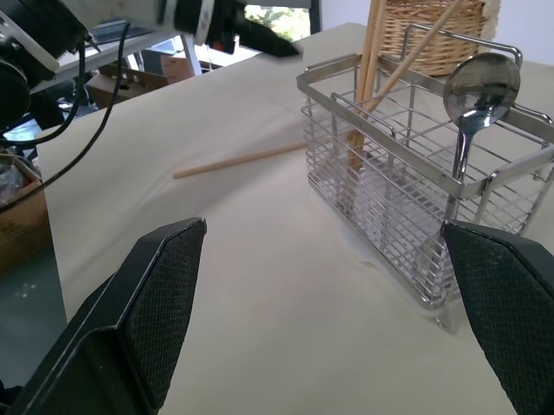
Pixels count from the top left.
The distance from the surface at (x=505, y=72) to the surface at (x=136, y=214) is 38.4 cm.
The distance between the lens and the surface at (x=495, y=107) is 22.1 cm.
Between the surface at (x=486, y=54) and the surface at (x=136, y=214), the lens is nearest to the surface at (x=486, y=54).
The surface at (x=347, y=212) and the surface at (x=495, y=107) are 16.8 cm apart.
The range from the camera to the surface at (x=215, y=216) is 39.4 cm.
